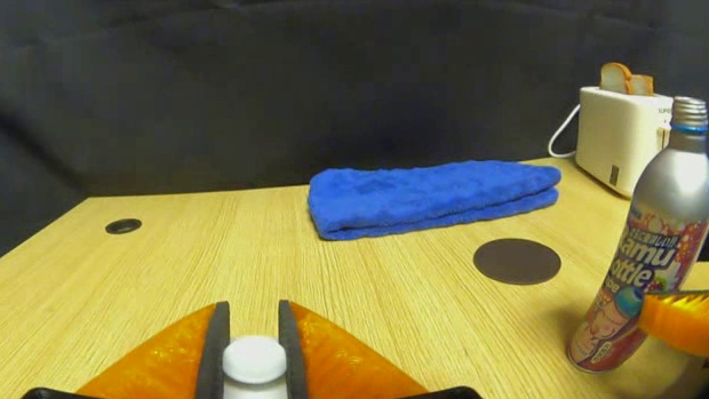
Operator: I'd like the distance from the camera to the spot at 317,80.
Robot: ~0.520 meters
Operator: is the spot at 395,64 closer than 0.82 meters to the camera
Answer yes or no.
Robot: yes
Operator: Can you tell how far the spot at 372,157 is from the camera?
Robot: ~0.603 meters
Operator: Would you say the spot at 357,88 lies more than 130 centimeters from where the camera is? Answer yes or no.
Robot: no
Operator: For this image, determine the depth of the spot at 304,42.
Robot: ~0.486 meters
